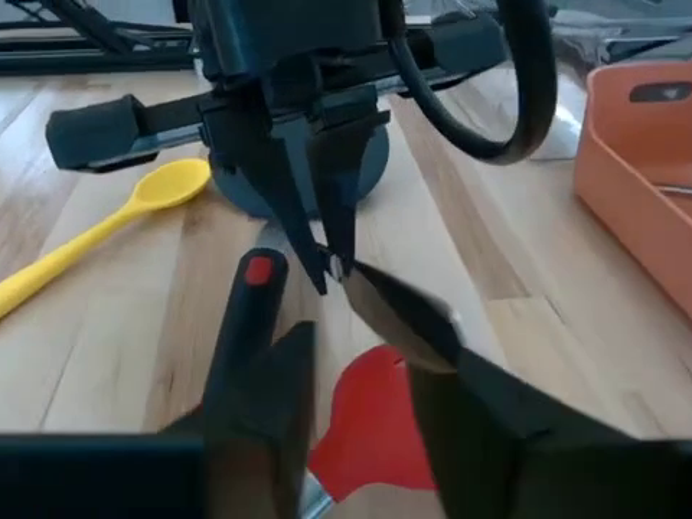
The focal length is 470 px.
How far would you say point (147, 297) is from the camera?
25.9 centimetres

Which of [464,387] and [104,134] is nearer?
[464,387]

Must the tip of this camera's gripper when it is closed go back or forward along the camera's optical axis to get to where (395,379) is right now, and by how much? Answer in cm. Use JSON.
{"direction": "forward", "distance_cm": 7.4}

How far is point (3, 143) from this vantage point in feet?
1.264

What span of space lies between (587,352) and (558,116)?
10.78 inches

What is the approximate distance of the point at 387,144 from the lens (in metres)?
0.339

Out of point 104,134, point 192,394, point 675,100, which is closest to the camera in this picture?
point 104,134

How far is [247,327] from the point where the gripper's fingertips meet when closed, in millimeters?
118

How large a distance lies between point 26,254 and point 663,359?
365 mm

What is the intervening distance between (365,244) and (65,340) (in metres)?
0.178

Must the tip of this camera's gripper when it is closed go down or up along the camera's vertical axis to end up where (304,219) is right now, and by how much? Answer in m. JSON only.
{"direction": "up", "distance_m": 0.036}

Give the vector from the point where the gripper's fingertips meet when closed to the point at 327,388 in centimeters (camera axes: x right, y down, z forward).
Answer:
(-1.3, 4.2, 11.2)

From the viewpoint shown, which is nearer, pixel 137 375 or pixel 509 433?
pixel 509 433

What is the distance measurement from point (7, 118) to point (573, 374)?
501mm

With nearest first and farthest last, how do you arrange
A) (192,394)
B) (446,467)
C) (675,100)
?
(446,467) → (192,394) → (675,100)

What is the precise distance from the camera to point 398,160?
380 millimetres

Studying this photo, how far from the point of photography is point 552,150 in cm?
39.2

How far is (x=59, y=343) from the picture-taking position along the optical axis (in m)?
0.234

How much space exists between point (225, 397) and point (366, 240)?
24.1 cm

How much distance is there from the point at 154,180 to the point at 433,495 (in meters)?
0.263

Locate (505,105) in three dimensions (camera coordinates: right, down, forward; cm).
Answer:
(15.0, -14.6, 45.6)

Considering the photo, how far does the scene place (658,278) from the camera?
274mm

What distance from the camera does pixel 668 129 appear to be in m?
0.354

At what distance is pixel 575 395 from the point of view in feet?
0.737

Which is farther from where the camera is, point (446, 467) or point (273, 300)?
point (273, 300)

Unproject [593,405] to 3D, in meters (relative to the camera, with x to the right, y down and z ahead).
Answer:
(0.113, 0.067, 0.221)

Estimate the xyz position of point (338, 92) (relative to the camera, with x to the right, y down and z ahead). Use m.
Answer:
(-0.004, -0.068, 0.193)
